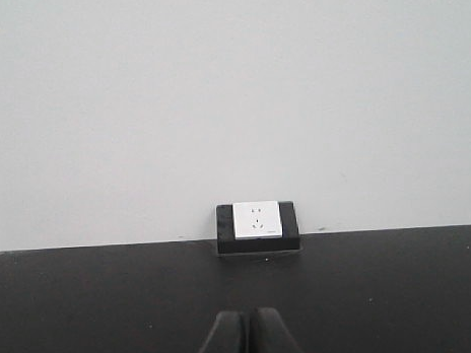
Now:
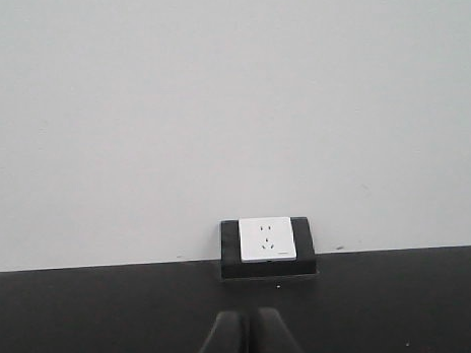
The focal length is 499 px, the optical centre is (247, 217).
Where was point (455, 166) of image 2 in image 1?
[423, 156]
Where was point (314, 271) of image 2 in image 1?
[298, 247]
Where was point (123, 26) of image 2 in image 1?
[131, 34]
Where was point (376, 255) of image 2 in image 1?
[353, 234]
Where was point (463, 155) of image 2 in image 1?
[430, 146]
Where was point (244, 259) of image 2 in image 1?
[237, 236]
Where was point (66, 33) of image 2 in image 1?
[82, 41]
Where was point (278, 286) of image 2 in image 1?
[267, 259]
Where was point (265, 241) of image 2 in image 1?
[255, 222]
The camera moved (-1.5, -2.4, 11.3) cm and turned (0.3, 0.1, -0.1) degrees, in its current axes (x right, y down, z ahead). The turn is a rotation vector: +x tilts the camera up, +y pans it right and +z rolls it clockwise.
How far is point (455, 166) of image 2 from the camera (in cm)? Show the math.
Same point in image 1: (423, 156)
Lens distortion: small
With the camera's turn undone = (423, 156) rotated by (-0.3, -0.1, 0.1) degrees = (422, 159)
Parallax in x = 422 - 455 = -33 px
Pixels from centre = 422 - 247 = 175 px
Depth = (focal length * move right - pixels from centre * move ahead) / parallax = (499 * (-1.5) - 175 * 11.3) / (-33) = (-748.5 - 1977.5) / (-33) = -2726 / (-33) = 82.6 cm
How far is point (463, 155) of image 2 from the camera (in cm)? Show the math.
Same point in image 1: (430, 146)
Lens distortion: small
With the camera's turn undone = (430, 146) rotated by (-0.3, -0.1, 0.1) degrees = (429, 149)
Parallax in x = 429 - 463 = -34 px
Pixels from centre = 429 - 247 = 182 px
Depth = (focal length * move right - pixels from centre * move ahead) / parallax = (499 * (-1.5) - 182 * 11.3) / (-34) = (-748.5 - 2056.6) / (-34) = -2805.1 / (-34) = 82.5 cm
